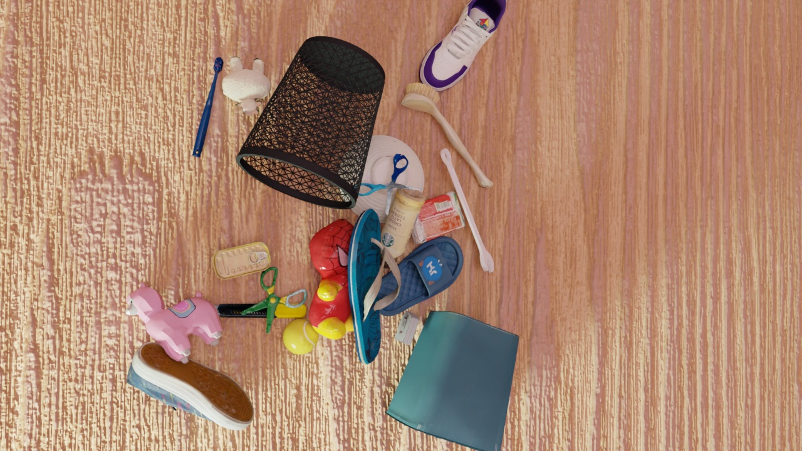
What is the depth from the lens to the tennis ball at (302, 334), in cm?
106.6
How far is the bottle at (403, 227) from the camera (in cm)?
109.6
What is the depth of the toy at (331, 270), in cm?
106.2
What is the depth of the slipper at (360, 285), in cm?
104.7
